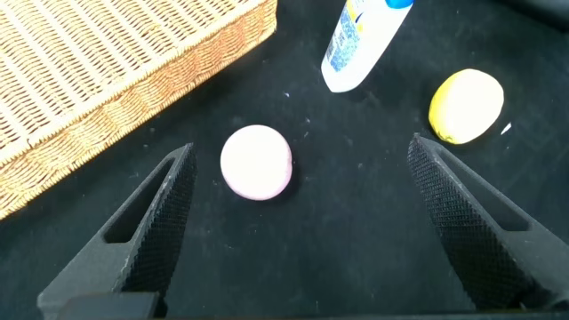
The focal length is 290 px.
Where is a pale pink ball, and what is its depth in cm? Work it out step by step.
Location: (255, 152)
Opposite edges: (256, 125), (256, 199)
Apparent size = 199 - 125 = 74 px
Physical size: about 6.6 cm
Distance = focal length * physical size / apparent size = 290 * 6.6 / 74 = 25.9 cm
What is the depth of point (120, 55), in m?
0.24
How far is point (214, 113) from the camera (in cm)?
30.4
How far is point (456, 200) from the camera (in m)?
0.09
